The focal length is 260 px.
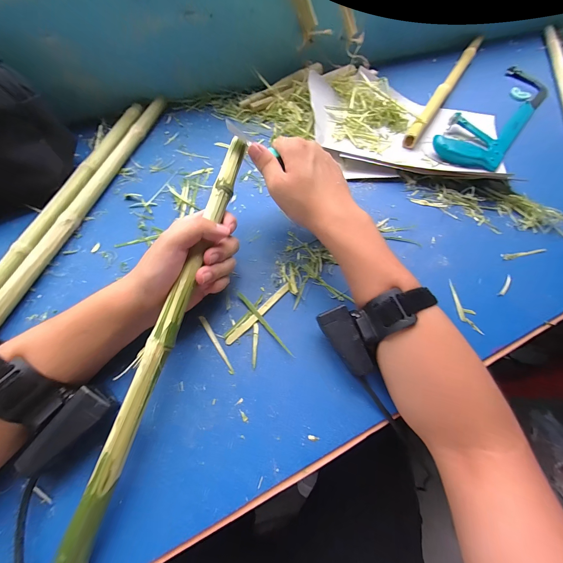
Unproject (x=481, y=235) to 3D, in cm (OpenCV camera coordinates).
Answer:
(28.4, -6.6, 37.5)

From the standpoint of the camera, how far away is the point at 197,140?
17.38 inches

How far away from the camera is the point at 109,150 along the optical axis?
39.4 cm

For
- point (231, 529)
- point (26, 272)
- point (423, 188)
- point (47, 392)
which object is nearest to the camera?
point (47, 392)

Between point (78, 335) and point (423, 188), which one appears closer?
point (78, 335)

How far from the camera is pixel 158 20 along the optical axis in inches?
15.40

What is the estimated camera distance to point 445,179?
0.410 meters

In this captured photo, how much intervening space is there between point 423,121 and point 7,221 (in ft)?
2.108

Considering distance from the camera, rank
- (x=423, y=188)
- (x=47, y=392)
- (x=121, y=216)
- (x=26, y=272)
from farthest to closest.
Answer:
(x=423, y=188), (x=121, y=216), (x=26, y=272), (x=47, y=392)

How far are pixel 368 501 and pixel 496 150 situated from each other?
60.0cm

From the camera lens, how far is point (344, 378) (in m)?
0.271

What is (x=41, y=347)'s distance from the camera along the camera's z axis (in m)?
0.216

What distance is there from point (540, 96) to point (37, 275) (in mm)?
930

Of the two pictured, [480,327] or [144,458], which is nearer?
[144,458]

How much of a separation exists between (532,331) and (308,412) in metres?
0.284

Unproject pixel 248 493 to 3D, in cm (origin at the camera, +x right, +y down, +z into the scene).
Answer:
(-2.9, 18.4, 22.8)

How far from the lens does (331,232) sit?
10.43 inches

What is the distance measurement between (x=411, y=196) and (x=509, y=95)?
0.383 m

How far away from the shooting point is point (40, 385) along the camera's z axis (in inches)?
8.29

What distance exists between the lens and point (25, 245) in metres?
0.311

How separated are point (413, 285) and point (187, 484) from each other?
0.886 ft

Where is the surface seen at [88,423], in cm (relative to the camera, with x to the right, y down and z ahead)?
(-15.9, 11.7, 21.8)

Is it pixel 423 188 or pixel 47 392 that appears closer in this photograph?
pixel 47 392
